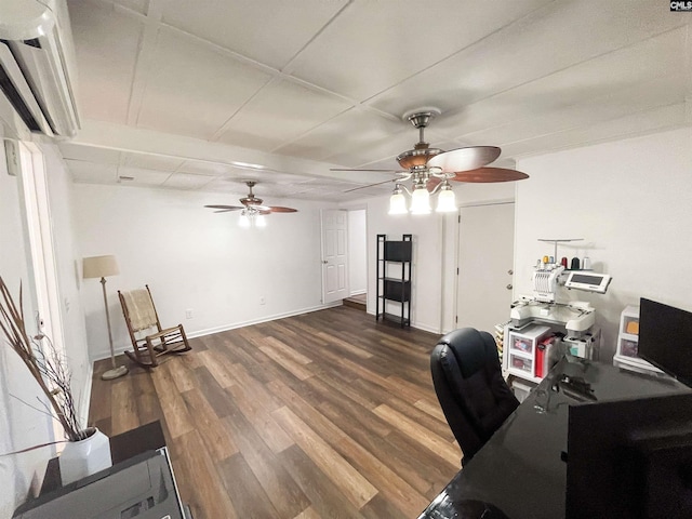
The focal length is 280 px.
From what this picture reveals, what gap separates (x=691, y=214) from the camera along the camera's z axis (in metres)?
1.96

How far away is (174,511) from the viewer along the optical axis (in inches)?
29.4

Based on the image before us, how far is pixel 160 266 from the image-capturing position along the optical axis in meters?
4.01

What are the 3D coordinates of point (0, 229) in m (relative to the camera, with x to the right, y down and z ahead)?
(-1.12, -0.10, 0.90)

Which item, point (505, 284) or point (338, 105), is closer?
point (338, 105)

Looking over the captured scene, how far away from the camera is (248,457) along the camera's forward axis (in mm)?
1970

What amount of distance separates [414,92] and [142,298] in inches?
159

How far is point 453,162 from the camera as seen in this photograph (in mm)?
1252

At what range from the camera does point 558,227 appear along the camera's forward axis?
2.57 meters

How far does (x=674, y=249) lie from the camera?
2.04 meters

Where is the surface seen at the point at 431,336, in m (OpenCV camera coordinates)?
(1.33, 1.19, 4.25)

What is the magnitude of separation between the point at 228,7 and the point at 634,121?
2605 mm

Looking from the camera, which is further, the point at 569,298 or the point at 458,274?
the point at 458,274

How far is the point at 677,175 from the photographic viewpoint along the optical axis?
2.01 metres

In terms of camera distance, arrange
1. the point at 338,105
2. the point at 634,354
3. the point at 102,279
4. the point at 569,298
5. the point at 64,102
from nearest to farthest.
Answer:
the point at 64,102, the point at 338,105, the point at 634,354, the point at 569,298, the point at 102,279

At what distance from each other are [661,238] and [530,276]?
922mm

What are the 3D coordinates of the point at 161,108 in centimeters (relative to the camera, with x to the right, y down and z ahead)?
(-115, -94, 172)

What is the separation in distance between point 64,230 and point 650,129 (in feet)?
15.6

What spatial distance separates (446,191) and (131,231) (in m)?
4.11

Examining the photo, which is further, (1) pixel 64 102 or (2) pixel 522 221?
(2) pixel 522 221

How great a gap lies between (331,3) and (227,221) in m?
4.09

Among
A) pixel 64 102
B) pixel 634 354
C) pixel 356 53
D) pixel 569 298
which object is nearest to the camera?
pixel 64 102

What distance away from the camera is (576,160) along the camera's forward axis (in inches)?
96.0
